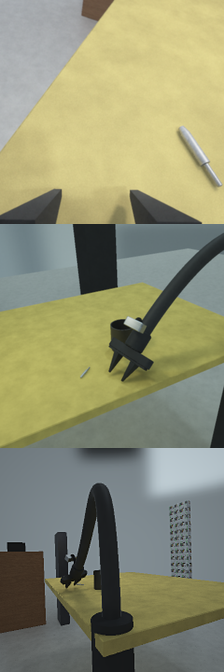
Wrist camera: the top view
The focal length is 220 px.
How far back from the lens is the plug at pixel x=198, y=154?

17.1 centimeters

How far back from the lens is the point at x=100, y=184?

14.3 centimeters

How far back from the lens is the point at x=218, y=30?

33.7 centimeters

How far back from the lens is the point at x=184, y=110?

20.9 centimeters

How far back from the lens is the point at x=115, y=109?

19.0 centimeters

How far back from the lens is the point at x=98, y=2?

167.5 centimeters

